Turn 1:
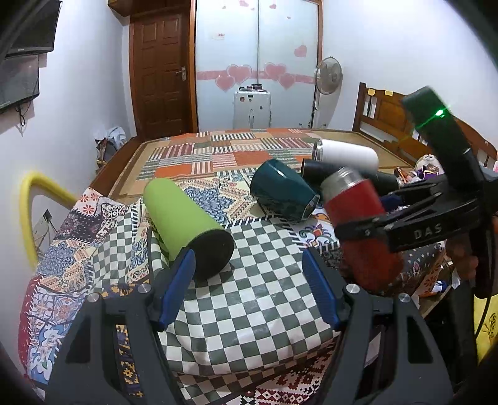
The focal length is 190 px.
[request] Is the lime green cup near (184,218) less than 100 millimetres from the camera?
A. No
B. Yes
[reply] A
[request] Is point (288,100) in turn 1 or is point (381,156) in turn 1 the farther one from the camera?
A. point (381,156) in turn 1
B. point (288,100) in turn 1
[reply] B
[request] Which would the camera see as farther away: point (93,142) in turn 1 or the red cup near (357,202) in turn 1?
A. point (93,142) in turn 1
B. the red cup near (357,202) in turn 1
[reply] A
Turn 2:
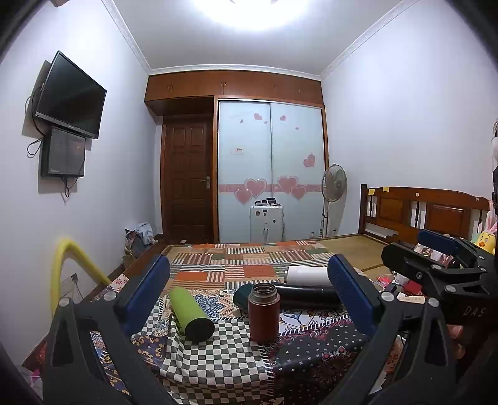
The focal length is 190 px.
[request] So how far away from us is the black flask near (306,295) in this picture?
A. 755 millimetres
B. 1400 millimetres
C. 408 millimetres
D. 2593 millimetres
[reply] C
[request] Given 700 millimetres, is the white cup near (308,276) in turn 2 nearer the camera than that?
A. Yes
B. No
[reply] A
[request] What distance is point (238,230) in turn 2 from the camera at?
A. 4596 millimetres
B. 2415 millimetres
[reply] B
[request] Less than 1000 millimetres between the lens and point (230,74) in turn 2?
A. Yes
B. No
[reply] B
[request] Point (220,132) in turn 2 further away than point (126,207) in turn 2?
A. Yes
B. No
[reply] A
